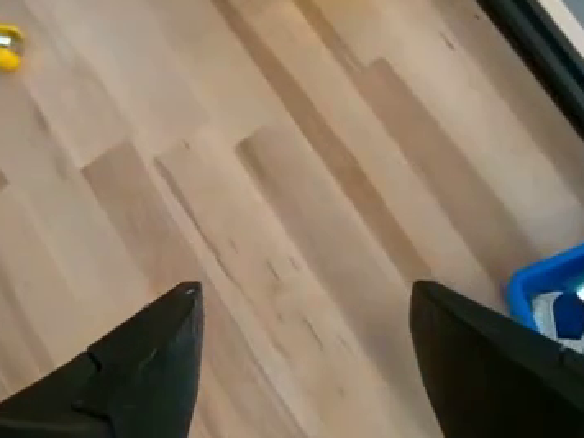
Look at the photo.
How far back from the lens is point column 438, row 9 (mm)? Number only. 345
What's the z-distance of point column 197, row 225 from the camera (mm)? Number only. 335
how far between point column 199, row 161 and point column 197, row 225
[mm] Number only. 41
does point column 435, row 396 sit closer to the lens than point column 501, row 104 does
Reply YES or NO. YES.
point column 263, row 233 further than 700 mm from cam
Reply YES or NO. NO.
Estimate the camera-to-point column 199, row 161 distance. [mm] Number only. 338
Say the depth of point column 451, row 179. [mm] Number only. 336
